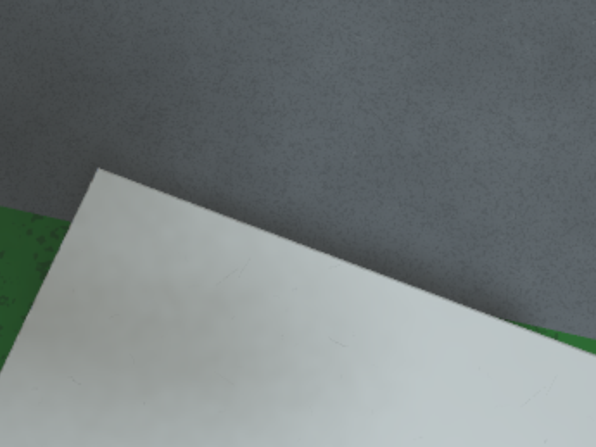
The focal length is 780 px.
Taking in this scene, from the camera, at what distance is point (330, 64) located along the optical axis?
14.09 inches

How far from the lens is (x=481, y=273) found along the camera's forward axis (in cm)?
33.3

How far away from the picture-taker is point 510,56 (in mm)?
356

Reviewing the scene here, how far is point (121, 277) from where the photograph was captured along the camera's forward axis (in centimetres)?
25.4

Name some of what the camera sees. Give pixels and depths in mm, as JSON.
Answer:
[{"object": "box", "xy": [263, 434], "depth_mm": 241}]

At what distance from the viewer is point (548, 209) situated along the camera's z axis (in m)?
0.34

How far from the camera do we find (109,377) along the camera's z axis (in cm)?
24.7

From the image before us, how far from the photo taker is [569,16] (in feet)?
1.18

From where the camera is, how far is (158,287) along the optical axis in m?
0.25
